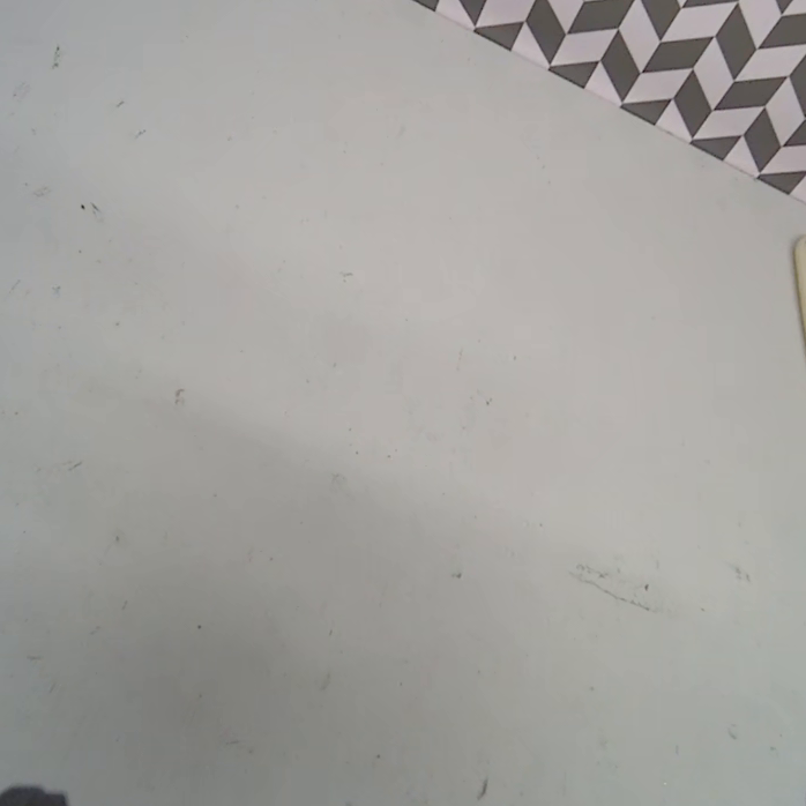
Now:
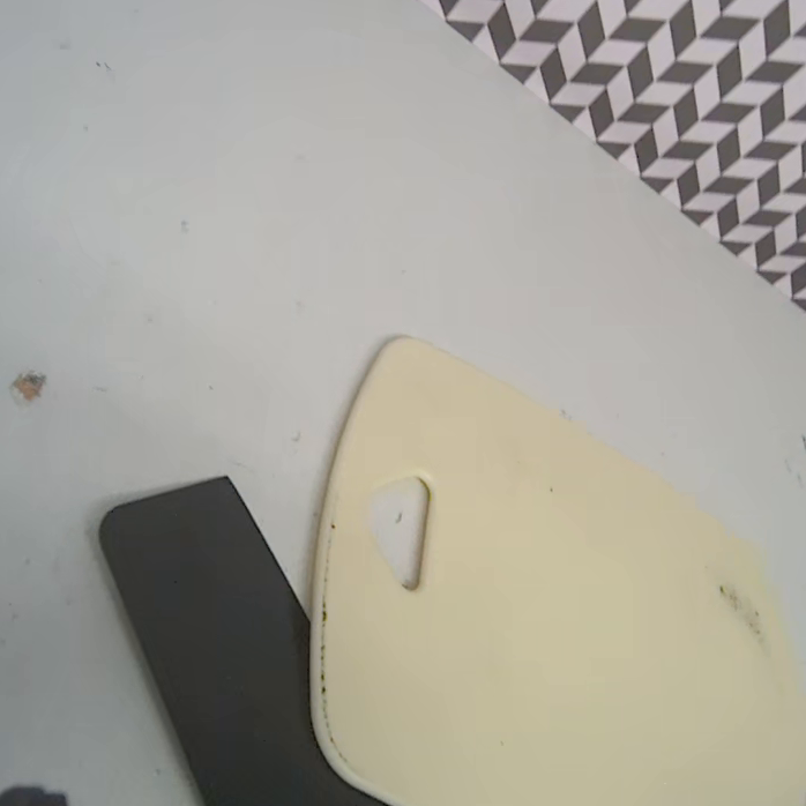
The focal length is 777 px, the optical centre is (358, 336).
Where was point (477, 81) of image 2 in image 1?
[607, 121]
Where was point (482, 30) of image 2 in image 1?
[607, 57]
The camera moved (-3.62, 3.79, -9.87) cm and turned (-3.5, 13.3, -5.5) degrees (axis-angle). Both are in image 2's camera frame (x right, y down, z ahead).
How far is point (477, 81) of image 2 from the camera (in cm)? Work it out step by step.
In image 1: (607, 121)
Lens distortion: small, but non-square pixels can throw off triangulation
Depth ≈ 54.5 cm
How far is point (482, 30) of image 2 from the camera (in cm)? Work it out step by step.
In image 1: (607, 57)
Lens distortion: small, but non-square pixels can throw off triangulation
Depth ≈ 56.4 cm
